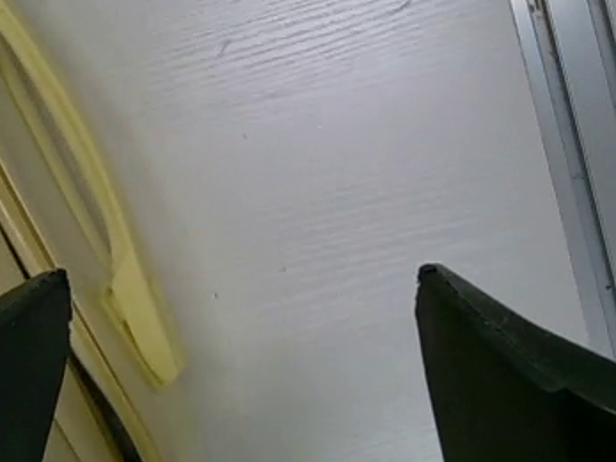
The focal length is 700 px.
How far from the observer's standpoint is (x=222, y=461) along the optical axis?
0.36m

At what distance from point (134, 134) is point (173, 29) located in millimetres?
56

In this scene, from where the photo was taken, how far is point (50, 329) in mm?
134

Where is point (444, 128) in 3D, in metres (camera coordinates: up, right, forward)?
(0.051, 0.068, 0.352)

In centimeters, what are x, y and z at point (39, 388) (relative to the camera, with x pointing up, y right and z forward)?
(-2.9, -4.9, 12.8)

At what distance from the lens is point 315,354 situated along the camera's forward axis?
36.0cm

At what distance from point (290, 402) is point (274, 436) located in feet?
0.06

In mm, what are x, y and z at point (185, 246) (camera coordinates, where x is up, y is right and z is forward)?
(-7, -62, 355)

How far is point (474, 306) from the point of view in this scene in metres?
0.12

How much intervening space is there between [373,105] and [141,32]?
0.12m

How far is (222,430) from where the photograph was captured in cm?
36.3

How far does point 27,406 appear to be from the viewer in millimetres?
120

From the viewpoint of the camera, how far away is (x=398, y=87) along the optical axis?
0.35 metres

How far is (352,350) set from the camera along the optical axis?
0.36m

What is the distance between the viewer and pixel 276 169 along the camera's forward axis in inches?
13.87

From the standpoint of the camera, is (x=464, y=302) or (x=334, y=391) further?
(x=334, y=391)

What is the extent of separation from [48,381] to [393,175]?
0.805ft

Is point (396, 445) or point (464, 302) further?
point (396, 445)

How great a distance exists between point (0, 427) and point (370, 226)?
0.26m

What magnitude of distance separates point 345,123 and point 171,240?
0.11 m
